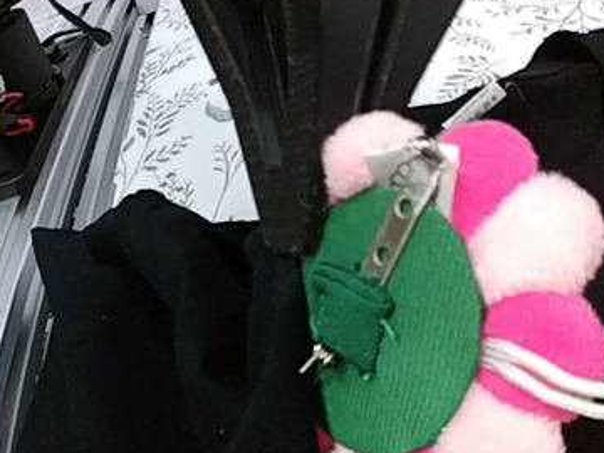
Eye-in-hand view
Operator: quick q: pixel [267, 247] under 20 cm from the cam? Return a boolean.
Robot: true
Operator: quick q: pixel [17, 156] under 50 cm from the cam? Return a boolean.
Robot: true
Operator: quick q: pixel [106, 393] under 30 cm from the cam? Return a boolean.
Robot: true
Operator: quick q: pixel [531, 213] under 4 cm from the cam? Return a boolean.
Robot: false
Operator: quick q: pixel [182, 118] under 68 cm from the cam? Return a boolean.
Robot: true
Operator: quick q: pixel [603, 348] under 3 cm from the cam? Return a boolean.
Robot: false
